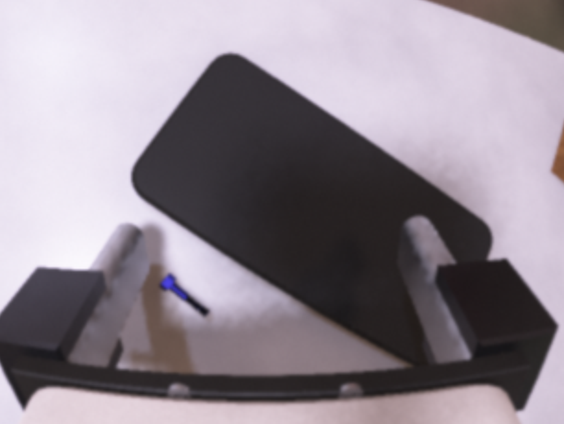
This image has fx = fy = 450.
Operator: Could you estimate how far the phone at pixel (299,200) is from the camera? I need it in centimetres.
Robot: 18.1cm.
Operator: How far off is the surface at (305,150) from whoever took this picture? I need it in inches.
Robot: 7.3in.
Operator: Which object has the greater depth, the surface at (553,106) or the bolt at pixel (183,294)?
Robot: The surface at (553,106).
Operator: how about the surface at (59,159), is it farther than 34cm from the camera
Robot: No.
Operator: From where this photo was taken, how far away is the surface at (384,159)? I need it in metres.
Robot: 0.191m.
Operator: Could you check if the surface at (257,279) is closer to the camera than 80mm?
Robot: No.
